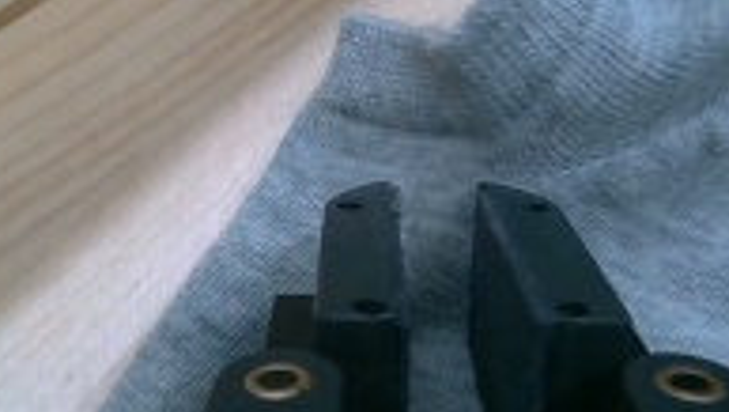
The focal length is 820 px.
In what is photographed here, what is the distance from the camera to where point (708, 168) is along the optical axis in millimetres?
101

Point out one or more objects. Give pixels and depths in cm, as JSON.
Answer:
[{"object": "grey sock", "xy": [670, 160], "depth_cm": 10.1}]

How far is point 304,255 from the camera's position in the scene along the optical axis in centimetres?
10.6

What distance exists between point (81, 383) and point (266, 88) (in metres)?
0.054

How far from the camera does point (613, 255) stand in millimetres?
103

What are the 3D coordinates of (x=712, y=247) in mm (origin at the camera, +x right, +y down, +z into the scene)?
(43, 5, 102)

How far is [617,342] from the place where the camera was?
63 millimetres

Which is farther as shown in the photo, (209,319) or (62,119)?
(62,119)

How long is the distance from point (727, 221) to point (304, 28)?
74 mm

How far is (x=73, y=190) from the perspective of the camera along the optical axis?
124mm

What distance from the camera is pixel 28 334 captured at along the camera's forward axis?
0.370ft

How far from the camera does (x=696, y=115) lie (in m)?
0.100

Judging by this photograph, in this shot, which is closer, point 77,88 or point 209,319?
point 209,319

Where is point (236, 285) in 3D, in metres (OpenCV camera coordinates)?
(-0.017, 0.010, 0.107)

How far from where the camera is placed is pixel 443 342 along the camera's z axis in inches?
4.00

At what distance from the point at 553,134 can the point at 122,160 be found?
0.066 meters

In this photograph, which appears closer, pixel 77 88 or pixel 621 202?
pixel 621 202

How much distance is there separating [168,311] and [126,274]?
1.2 centimetres
